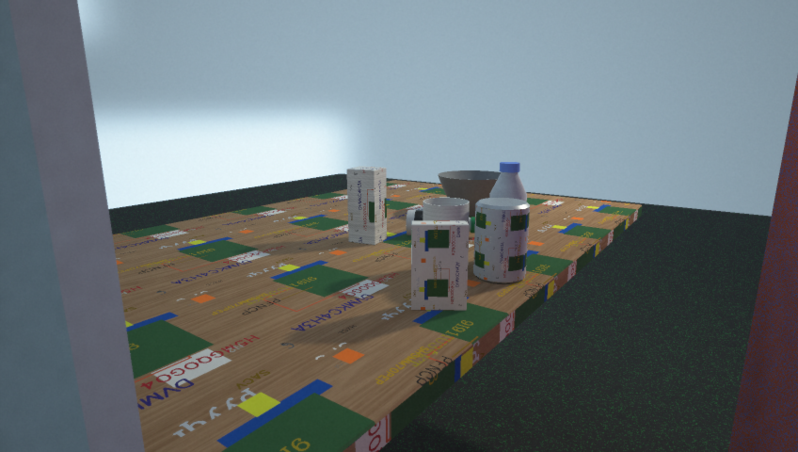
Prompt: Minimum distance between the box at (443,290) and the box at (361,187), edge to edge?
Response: 0.27 meters

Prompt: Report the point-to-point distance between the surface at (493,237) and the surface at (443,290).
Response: 0.12 meters

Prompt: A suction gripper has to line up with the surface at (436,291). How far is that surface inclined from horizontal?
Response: 90 deg

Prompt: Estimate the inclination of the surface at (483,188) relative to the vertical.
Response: 23 deg

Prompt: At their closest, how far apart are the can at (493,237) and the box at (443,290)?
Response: 0.08 meters

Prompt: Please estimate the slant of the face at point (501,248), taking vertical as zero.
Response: 0 deg

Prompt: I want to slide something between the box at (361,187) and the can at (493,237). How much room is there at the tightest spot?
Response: 0.21 meters

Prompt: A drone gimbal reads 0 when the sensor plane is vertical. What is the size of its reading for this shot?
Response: 14 deg

